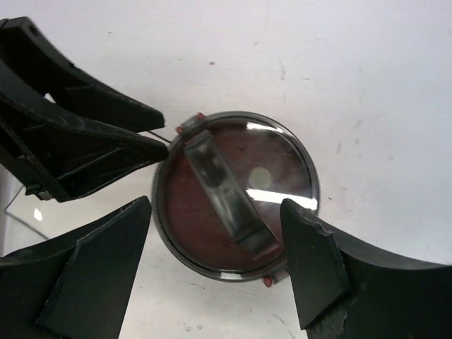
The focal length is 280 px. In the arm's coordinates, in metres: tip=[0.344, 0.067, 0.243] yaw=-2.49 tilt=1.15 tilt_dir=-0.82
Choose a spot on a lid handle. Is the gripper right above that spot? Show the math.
Lid handle: at (250, 232)
Going straight down, the gripper lands at: (231, 213)
Error right in the picture ≈ 0.012 m
Error up in the picture ≈ -0.013 m
Picture right, in the arm's axes = (cos(yaw), sin(yaw)) = (cos(-2.49), sin(-2.49)) = (-0.795, -0.606)
Picture up, in the arm's axes = (-sin(yaw), cos(yaw)) = (0.606, -0.795)
Move = error right × picture right + error up × picture up = 0.012 × (-0.795, -0.606) + (-0.013) × (0.606, -0.795) = (-0.017, 0.003) m
Goal = tip + move = (0.344, 0.067) + (-0.017, 0.003) = (0.327, 0.070) m
Length of the move = √((-0.017)² + 0.003²) = 0.017 m
Lined up (within 0.02 m)? 0.017 < 0.02, so yes
